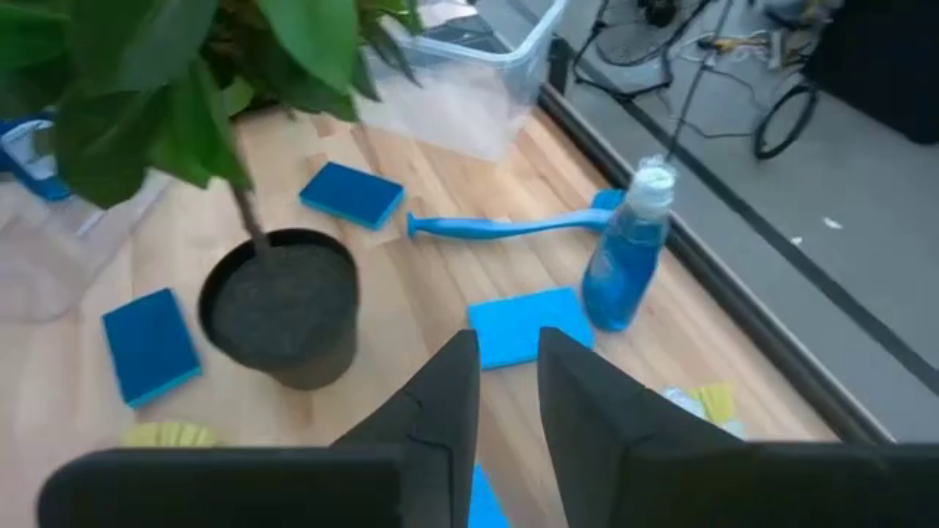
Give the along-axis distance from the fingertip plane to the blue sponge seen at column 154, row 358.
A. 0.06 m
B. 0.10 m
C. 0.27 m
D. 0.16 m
C. 0.27 m
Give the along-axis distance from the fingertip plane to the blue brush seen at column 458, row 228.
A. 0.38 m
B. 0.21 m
A. 0.38 m
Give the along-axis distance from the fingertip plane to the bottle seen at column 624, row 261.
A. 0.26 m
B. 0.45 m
A. 0.26 m
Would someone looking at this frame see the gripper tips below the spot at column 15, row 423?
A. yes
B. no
B. no
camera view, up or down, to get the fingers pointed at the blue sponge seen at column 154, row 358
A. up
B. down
B. down
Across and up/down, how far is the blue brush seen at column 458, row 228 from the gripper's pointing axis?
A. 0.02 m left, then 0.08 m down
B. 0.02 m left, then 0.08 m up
A. 0.02 m left, then 0.08 m down
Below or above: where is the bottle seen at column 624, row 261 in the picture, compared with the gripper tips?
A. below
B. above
B. above
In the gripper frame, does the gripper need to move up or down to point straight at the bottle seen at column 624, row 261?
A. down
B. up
A. down
